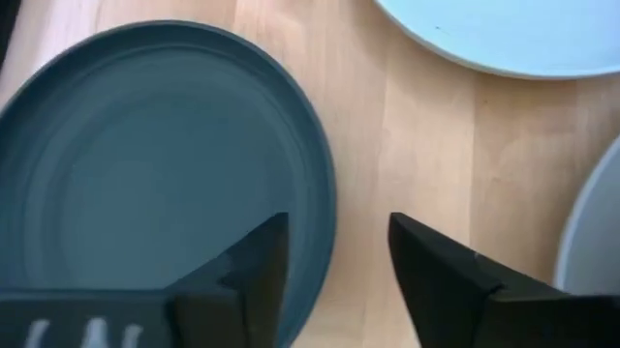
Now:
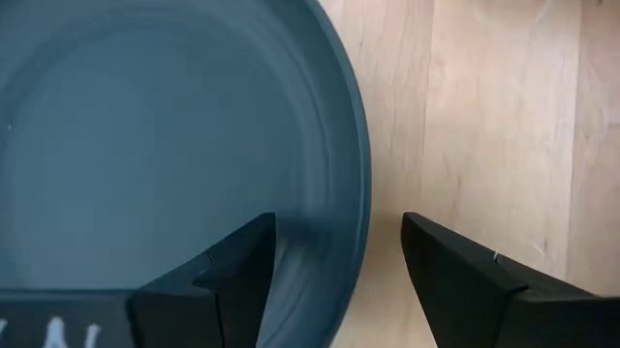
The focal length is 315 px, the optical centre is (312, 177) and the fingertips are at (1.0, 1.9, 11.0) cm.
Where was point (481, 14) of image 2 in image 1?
[414, 104]
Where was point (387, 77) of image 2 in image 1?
[353, 141]
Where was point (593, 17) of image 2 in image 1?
[482, 112]
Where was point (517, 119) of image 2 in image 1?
[436, 172]
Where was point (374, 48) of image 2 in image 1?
[344, 120]
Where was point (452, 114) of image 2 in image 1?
[395, 167]
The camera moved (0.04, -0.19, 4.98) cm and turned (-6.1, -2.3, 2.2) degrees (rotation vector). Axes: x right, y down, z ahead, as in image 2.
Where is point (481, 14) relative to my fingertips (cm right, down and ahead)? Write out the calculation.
Match in image 1: (414, 104)
Lens distortion: small
With the camera's turn undone = (414, 104) rotated by (6.1, 2.3, -2.2) degrees = (428, 62)
Shift in x = 428 - 481 = -53 px
Pixels from centre = 428 - 312 = 116 px
Depth = (focal length * move right - pixels from centre * move ahead) / shift = (315 * 0.04 - 116 * 4.98) / (-53) = (12.6 - 577.68) / (-53) = -565.08 / (-53) = 10.7 cm
Right of the camera = (x - centre x) * depth / focal length = (481 - 312) * 10.7 / 315 = 5.7 cm
Down from the camera = (y - centre y) * depth / focal length = (14 - 177) * 10.7 / 315 = -5.5 cm
Offset = (right, down, depth) - fingertips = (5.7, -5.5, 10.7) - (1.0, 1.9, 11.0) = (4.7, -7.4, -0.3) cm
If I closed now, would that point be between the fingertips? no
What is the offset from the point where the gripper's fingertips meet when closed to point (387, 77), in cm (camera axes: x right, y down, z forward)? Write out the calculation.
Match in image 1: (353, 141)
Lens distortion: small
With the camera's turn undone = (353, 141) rotated by (6.1, 2.3, -2.2) degrees = (365, 104)
Shift in y = 104 - 77 = 27 px
Pixels from centre = 104 - 177 = -73 px
Depth = (focal length * move down - pixels from centre * move ahead) / shift = (315 * (-0.19) - (-73) * 4.98) / 27 = (-59.85 - (-363.54)) / 27 = 303.69 / 27 = 11.2 cm
Right of the camera = (x - centre x) * depth / focal length = (387 - 312) * 11.2 / 315 = 2.7 cm
Down from the camera = (y - centre y) * depth / focal length = (77 - 177) * 11.2 / 315 = -3.6 cm
Offset = (right, down, depth) - fingertips = (2.7, -3.6, 11.2) - (1.0, 1.9, 11.0) = (1.7, -5.5, 0.2) cm
If I closed now, would that point be between the fingertips? no
